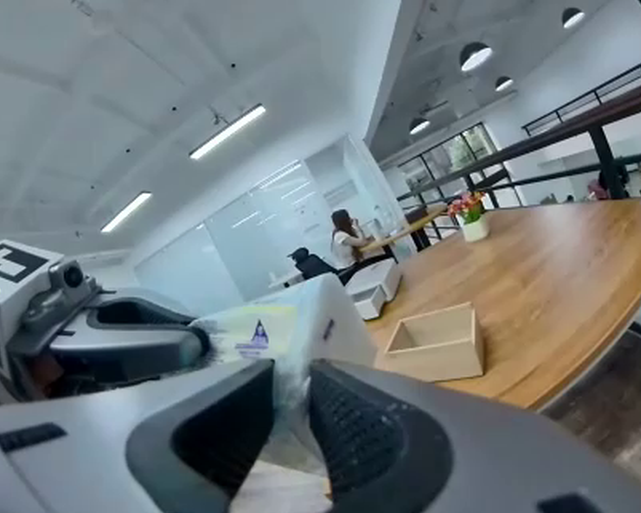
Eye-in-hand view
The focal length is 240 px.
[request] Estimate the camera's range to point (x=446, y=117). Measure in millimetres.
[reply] Roughly 5339mm.
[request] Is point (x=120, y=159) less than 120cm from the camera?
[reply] No
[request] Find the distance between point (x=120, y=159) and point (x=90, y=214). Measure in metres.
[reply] Best guess: 1.626m.
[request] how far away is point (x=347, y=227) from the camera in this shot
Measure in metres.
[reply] Depth: 2.515m.
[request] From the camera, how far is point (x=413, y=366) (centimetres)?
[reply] Approximately 42.0cm.
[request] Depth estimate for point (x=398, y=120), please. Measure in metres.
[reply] Point (x=398, y=120) sits about 5.220m away.
